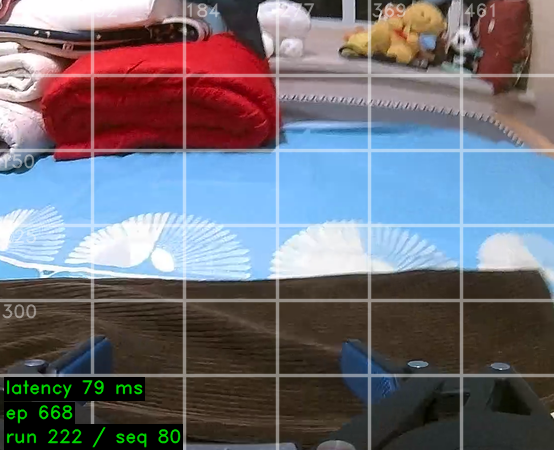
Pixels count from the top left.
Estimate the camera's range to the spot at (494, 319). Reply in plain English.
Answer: Looks like 36.6 cm.
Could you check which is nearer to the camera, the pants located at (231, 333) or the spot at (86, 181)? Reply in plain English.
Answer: I'd say the pants located at (231, 333).
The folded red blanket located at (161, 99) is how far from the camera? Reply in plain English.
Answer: It's about 73.7 cm away.
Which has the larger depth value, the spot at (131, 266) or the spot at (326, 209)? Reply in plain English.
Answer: The spot at (326, 209) is further away.
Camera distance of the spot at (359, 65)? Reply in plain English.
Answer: Around 118.0 cm.
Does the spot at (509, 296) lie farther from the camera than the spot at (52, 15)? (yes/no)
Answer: no
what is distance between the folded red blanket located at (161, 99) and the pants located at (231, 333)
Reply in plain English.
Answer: The distance is about 57.3 cm.
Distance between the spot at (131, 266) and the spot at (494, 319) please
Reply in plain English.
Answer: Approximately 46.1 cm.
